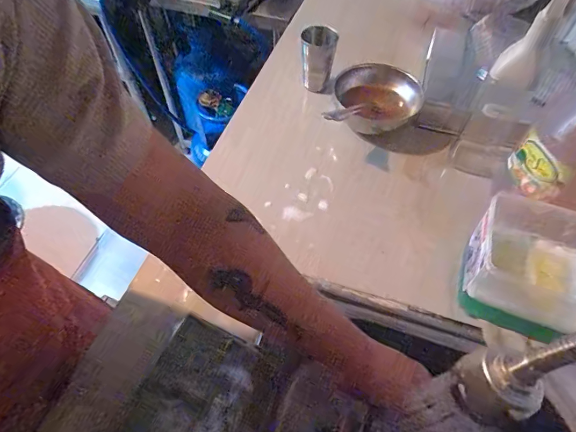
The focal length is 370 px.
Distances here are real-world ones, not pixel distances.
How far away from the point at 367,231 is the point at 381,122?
173 millimetres

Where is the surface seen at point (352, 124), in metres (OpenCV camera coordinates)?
(0.108, -0.151, 0.609)

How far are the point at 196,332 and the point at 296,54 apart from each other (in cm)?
54.8

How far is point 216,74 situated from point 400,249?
1.000m

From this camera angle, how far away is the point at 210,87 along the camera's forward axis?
131.1cm

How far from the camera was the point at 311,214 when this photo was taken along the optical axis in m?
0.552

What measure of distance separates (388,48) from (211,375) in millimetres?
1385

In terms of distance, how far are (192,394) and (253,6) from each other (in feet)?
3.429

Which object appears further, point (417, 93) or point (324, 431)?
point (417, 93)

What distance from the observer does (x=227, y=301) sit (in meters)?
0.363

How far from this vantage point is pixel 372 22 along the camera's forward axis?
1.459m

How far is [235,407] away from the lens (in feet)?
1.303

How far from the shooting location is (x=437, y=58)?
2.707ft

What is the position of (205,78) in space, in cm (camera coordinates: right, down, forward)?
(-29.5, -49.1, 130.9)

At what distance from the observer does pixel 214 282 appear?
35.3cm

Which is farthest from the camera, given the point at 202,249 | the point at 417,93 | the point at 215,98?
the point at 215,98

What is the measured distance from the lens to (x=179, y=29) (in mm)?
1250

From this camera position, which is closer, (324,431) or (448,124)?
(324,431)

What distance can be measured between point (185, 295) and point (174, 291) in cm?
1.6

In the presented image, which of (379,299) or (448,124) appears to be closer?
(379,299)

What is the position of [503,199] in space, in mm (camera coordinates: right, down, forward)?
(267, -21, 452)

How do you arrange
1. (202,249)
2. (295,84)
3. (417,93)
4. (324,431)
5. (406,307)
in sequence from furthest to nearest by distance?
(295,84) → (417,93) → (406,307) → (324,431) → (202,249)

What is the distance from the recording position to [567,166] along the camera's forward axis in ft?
1.378
